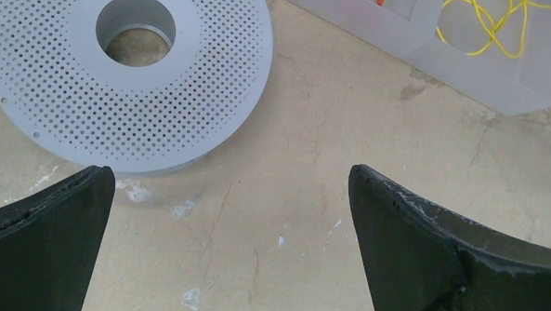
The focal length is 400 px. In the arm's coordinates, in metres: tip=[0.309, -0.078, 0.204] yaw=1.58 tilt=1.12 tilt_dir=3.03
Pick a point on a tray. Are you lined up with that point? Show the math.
Tray: pixel (492, 89)
Where the gripper would land if lowered vertically: (185, 199)
Error right in the picture ≈ 0.287 m
Error up in the picture ≈ 0.104 m
Picture right, in the arm's axes = (cos(yaw), sin(yaw)) = (cos(1.58), sin(1.58)) = (-0.009, 1.000)
Picture up, in the arm's axes = (-sin(yaw), cos(yaw)) = (-1.000, -0.009)
Move = error right * picture right + error up * picture up = 0.287 * (-0.009, 1.000) + 0.104 * (-1.000, -0.009) = (-0.107, 0.286) m
New position = tip + move = (0.309, -0.078) + (-0.107, 0.286) = (0.202, 0.208) m
Distance to move = sqrt((-0.107)^2 + 0.286^2) = 0.305 m
Lined up (within 0.02 m)? 0.305 >= 0.02, so no
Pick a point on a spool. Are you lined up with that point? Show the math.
Spool: pixel (126, 51)
Where the gripper would land if lowered vertically: (185, 199)
Error right in the picture ≈ -0.056 m
Error up in the picture ≈ 0.122 m
Picture right, in the arm's axes = (cos(yaw), sin(yaw)) = (cos(1.58), sin(1.58)) = (-0.009, 1.000)
Picture up, in the arm's axes = (-sin(yaw), cos(yaw)) = (-1.000, -0.009)
Move = error right * picture right + error up * picture up = -0.056 * (-0.009, 1.000) + 0.122 * (-1.000, -0.009) = (-0.121, -0.057) m
New position = tip + move = (0.309, -0.078) + (-0.121, -0.057) = (0.188, -0.135) m
Distance to move = sqrt((-0.121)^2 + (-0.057)^2) = 0.134 m
Lined up (within 0.02 m)? 0.134 >= 0.02, so no
